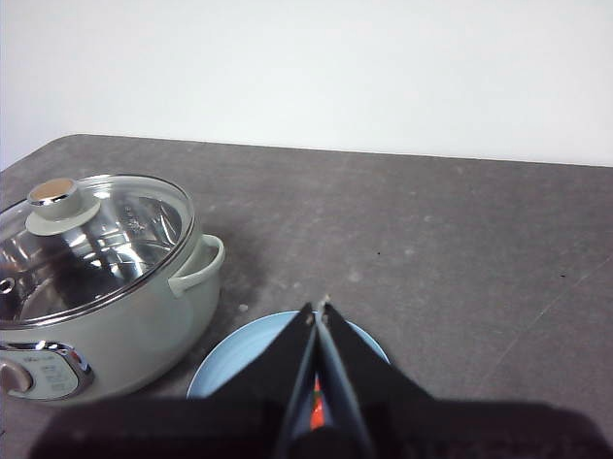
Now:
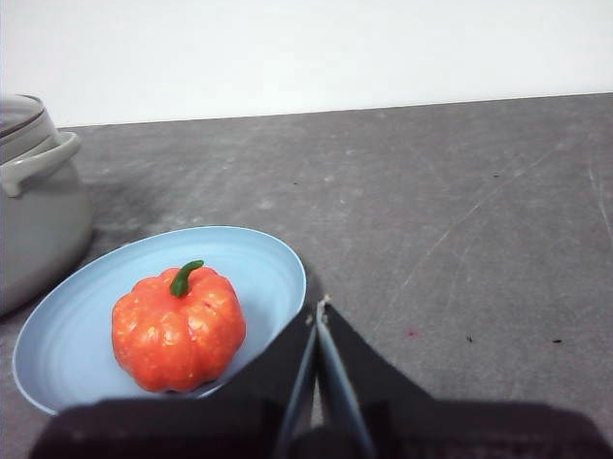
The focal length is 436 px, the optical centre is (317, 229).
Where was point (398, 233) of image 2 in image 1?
[471, 334]
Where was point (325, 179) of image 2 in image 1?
[406, 251]
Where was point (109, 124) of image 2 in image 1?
[204, 142]
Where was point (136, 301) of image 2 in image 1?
hidden
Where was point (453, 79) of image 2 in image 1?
[533, 139]
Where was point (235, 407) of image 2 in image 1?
on the gripper
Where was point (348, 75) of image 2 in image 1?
[431, 125]
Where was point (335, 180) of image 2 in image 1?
[415, 255]
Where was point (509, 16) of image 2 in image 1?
[599, 92]
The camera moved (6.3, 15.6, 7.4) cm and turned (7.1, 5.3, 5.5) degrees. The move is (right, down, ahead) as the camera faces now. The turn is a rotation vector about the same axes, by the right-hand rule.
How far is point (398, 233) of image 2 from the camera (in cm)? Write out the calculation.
In image 1: (471, 334)
Lens distortion: small
Corrected for the turn = (471, 334) rotated by (-7.1, -5.3, -5.5) degrees = (443, 375)
Parallax in y = 375 − 233 = 142 px
Pixels from centre = 375 − 229 = 146 px
Depth = (focal length × move down − pixels from centre × move ahead) / parallax = (436 × 15.6 − 146 × 7.4) / 142 = (6801.6 − 1080.4) / 142 = 5721.2 / 142 = 40.3 cm
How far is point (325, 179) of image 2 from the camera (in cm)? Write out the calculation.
In image 1: (406, 251)
Lens distortion: small
Corrected for the turn = (406, 251) rotated by (-7.1, -5.3, -5.5) degrees = (370, 298)
Parallax in y = 298 − 179 = 119 px
Pixels from centre = 298 − 229 = 69 px
Depth = (focal length × move down − pixels from centre × move ahead) / parallax = (436 × 15.6 − 69 × 7.4) / 119 = (6801.6 − 510.6) / 119 = 6291 / 119 = 52.9 cm
